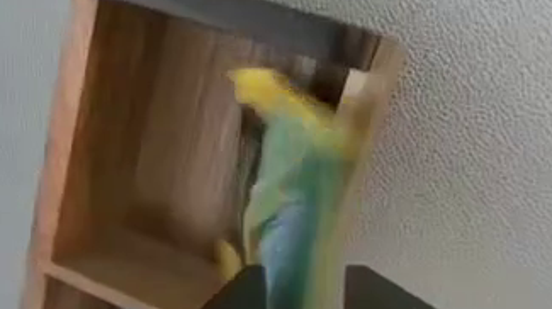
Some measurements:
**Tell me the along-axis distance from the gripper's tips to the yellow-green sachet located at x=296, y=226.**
Roughly 2.3cm.

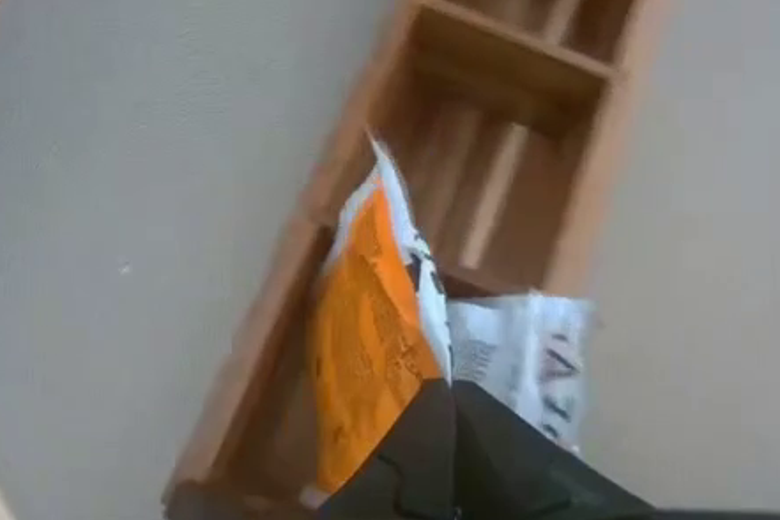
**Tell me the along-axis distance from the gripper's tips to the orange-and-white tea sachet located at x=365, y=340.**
Roughly 2.6cm.

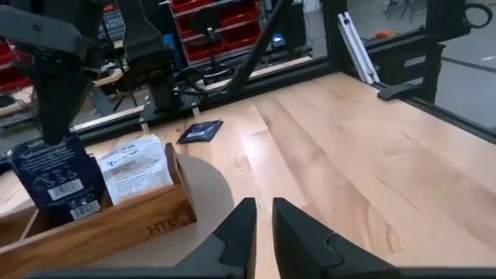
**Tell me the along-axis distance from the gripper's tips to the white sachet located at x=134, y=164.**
Roughly 17.6cm.

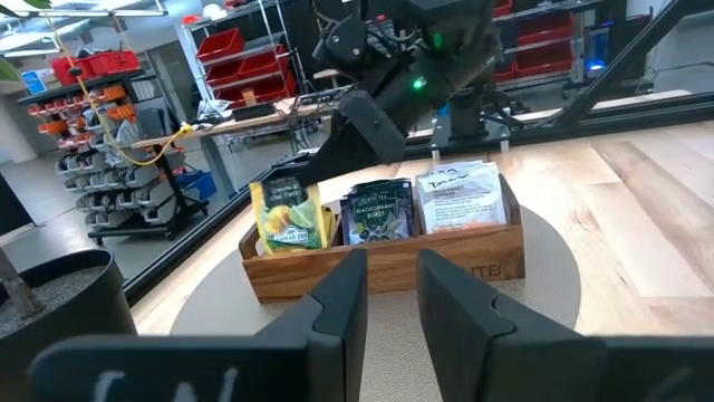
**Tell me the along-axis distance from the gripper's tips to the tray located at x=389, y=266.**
Roughly 17.2cm.

